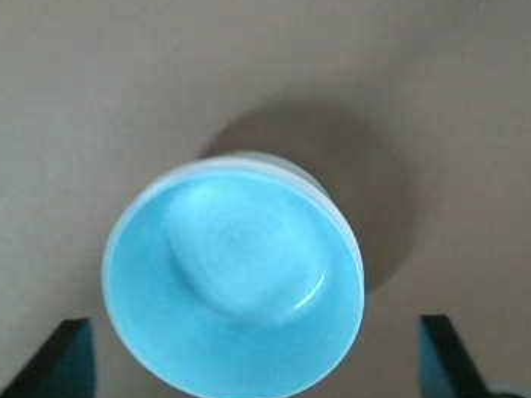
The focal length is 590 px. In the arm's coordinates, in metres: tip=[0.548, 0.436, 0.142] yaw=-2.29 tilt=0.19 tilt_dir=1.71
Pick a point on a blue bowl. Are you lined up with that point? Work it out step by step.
Blue bowl: pixel (235, 295)
Going straight down, the gripper lands at: (304, 163)
Offset right in the image ≈ -0.033 m
Offset up in the image ≈ -0.063 m
Image right, in the arm's axes = (cos(yaw), sin(yaw)) = (cos(-2.29), sin(-2.29)) = (-0.659, -0.752)
Image up, in the arm's axes = (-sin(yaw), cos(yaw)) = (0.752, -0.659)
Move = offset right * image right + offset up * image up = -0.033 * (-0.659, -0.752) + (-0.063) * (0.752, -0.659) = (-0.026, 0.066) m
Target = tip + move = (0.548, 0.436) + (-0.026, 0.066) = (0.522, 0.502) m
Length of the move = sqrt((-0.026)^2 + 0.066^2) = 0.071 m
Lined up (within 0.02 m)? 0.071 >= 0.02, so no
